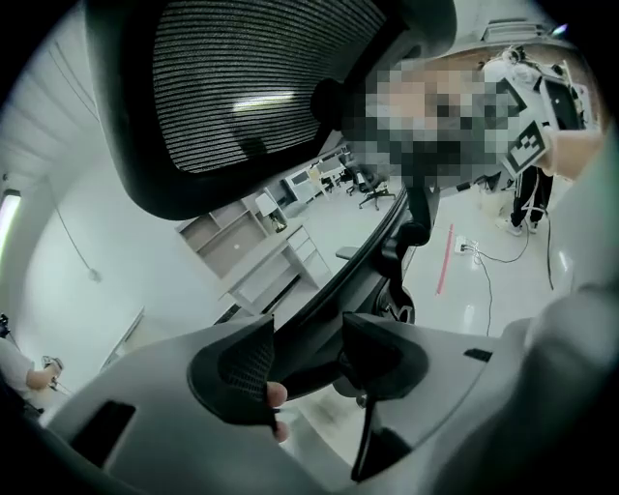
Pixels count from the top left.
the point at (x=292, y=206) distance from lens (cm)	470
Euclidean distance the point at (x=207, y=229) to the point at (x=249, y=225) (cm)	39
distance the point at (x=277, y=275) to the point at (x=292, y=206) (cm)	356
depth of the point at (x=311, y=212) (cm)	371
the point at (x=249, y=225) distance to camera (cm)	138
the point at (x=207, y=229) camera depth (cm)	114
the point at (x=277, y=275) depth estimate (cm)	154
